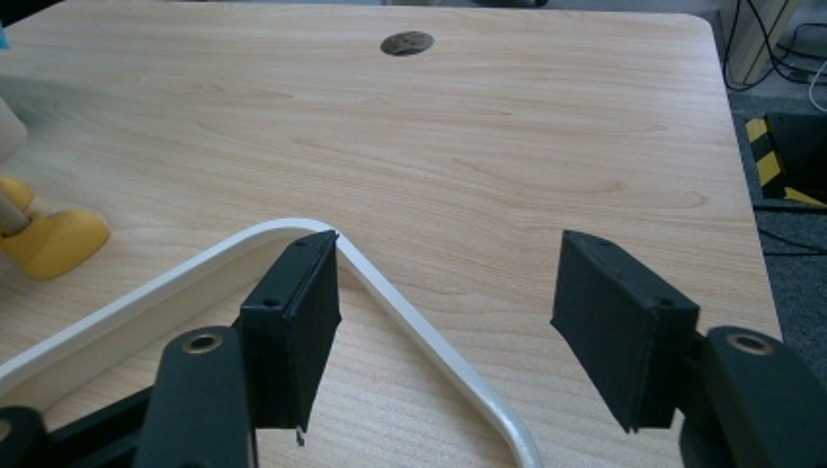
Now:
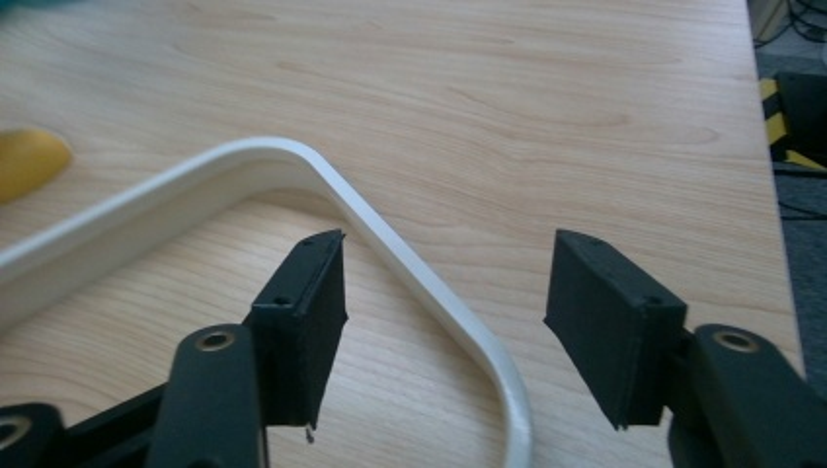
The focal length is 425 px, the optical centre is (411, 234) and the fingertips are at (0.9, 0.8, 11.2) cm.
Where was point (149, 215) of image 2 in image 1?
[186, 292]
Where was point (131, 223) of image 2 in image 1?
[170, 300]
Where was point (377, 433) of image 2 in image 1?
out of view
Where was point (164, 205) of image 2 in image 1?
[200, 283]
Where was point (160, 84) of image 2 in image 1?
[189, 162]
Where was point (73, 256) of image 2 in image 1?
[117, 333]
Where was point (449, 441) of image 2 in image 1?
out of view
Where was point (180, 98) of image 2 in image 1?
[207, 174]
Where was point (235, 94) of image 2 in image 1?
[257, 170]
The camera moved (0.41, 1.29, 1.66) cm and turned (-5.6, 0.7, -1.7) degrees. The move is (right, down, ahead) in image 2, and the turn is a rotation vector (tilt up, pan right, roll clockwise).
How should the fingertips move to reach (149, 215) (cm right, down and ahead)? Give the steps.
Match in image 1: (186, 292)
Lens distortion: small
Without the rotation = (186, 292) rotated by (5.6, -0.7, 1.7) degrees = (180, 244)
Parallax in x = 180 − 149 = 31 px
Pixels from centre = 180 − 411 = -231 px
Depth = (focal length × move right − pixels from centre × move ahead) ÷ parallax = (425 × 0.41 − (-231) × 1.66) ÷ 31 = (174.25 − (-383.46)) ÷ 31 = 557.71 ÷ 31 = 18.0 cm
Right of the camera = (x − centre x) × depth ÷ focal length = (149 − 411) × 18.0 ÷ 425 = -11.1 cm
Down from the camera = (y − centre y) × depth ÷ focal length = (215 − 234) × 18.0 ÷ 425 = -0.8 cm
From the fingertips = (right, down, depth) − fingertips = (-11.1, -0.8, 18.0) − (0.9, 0.8, 11.2) = (-12.0, -1.6, 6.8) cm
Would the fingertips close on that exact spot? no
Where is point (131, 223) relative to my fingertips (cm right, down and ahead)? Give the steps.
Match in image 1: (170, 300)
Lens distortion: small
Without the rotation = (170, 300) rotated by (5.6, -0.7, 1.7) degrees = (164, 251)
Parallax in x = 164 − 131 = 33 px
Pixels from centre = 164 − 411 = -247 px
Depth = (focal length × move right − pixels from centre × move ahead) ÷ parallax = (425 × 0.41 − (-247) × 1.66) ÷ 33 = (174.25 − (-410.02)) ÷ 33 = 584.27 ÷ 33 = 17.7 cm
Right of the camera = (x − centre x) × depth ÷ focal length = (131 − 411) × 17.7 ÷ 425 = -11.7 cm
Down from the camera = (y − centre y) × depth ÷ focal length = (223 − 234) × 17.7 ÷ 425 = -0.5 cm
From the fingertips = (right, down, depth) − fingertips = (-11.7, -0.5, 17.7) − (0.9, 0.8, 11.2) = (-12.6, -1.3, 6.5) cm
Would the fingertips close on that exact spot? no
